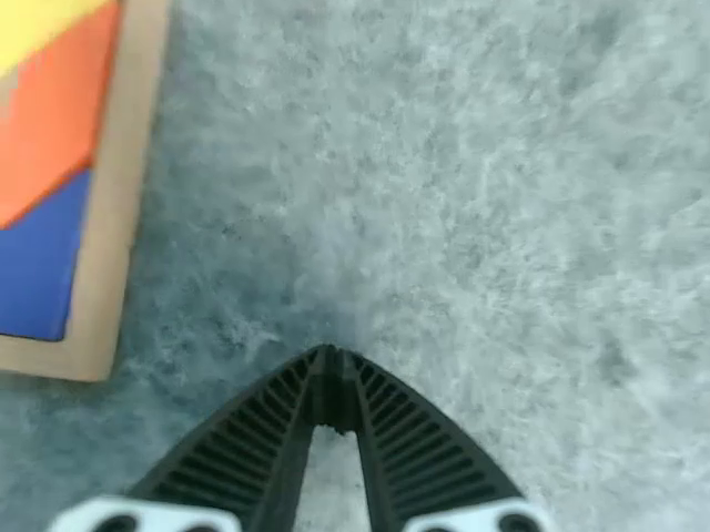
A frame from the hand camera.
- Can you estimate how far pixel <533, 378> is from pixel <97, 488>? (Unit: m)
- 0.121 m
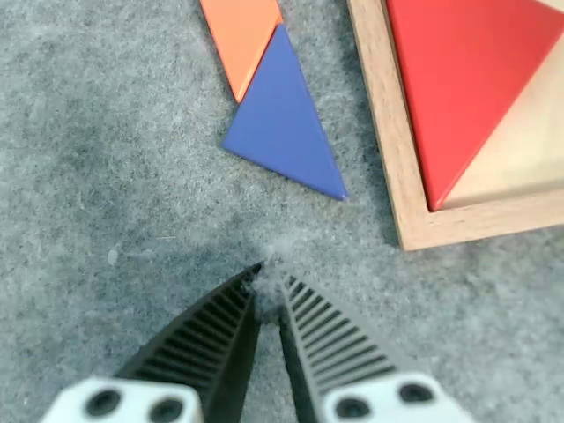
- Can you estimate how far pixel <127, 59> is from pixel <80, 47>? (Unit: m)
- 0.024 m
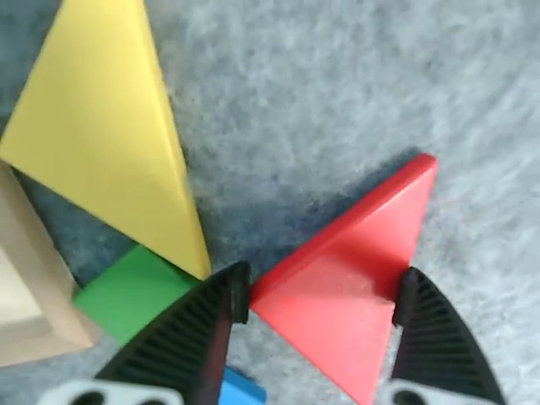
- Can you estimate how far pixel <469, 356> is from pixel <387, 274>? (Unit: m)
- 0.033 m
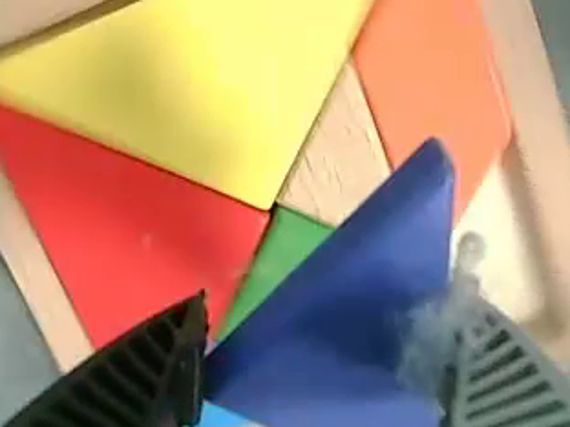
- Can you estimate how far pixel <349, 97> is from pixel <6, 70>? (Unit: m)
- 0.073 m
